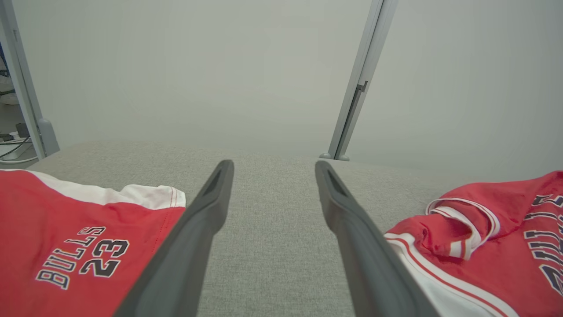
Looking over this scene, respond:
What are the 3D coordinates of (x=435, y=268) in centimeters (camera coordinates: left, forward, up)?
(-14.7, 19.9, -11.1)

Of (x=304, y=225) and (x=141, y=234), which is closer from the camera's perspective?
(x=141, y=234)

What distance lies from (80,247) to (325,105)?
652 mm

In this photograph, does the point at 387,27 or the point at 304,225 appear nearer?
the point at 304,225

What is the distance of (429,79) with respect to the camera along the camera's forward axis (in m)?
0.667

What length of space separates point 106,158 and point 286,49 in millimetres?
513

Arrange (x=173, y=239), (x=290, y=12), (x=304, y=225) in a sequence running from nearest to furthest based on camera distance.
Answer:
(x=173, y=239), (x=304, y=225), (x=290, y=12)

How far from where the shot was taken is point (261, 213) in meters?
0.277

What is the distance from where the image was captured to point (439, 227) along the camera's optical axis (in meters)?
0.223

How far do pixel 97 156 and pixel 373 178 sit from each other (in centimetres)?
49.5

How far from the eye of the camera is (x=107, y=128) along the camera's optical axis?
2.340 feet

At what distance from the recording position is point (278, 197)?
310 mm

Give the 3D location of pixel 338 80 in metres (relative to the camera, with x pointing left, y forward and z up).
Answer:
(-0.177, 0.666, 0.220)

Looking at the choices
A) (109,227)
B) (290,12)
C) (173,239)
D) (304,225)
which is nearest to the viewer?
(173,239)

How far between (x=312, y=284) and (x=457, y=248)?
0.141 m

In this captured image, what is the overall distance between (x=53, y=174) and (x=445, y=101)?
984mm

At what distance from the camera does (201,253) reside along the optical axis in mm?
68

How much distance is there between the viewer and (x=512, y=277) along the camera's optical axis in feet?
0.611

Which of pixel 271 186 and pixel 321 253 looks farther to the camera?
pixel 271 186

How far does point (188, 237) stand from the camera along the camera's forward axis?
2.59 inches

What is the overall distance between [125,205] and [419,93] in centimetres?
80.6

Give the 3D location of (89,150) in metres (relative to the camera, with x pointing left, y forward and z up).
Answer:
(0.347, 0.380, 0.002)

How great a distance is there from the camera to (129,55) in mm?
616
